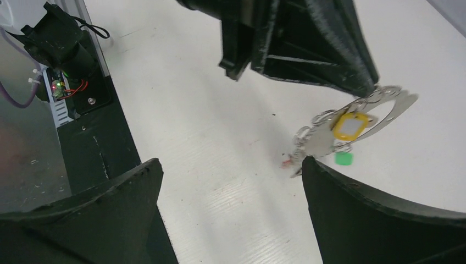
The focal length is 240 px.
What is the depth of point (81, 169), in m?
0.418
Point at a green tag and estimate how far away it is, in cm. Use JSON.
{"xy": [343, 157], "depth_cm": 40.9}
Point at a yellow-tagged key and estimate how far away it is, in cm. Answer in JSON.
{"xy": [351, 125], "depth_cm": 19.8}
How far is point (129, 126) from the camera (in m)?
0.442
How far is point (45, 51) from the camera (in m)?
0.374
